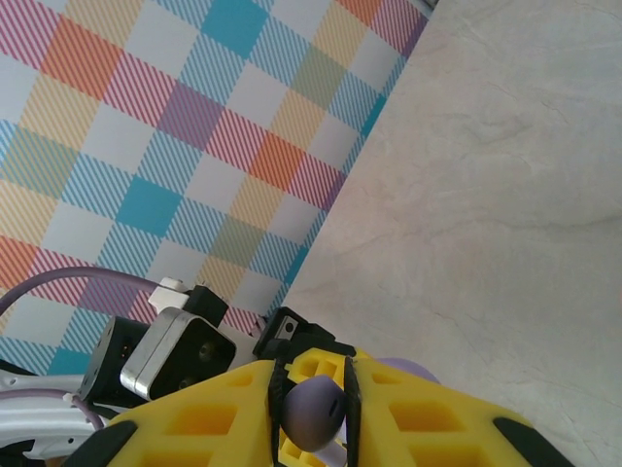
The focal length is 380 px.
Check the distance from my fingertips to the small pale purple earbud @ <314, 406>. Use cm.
0.8
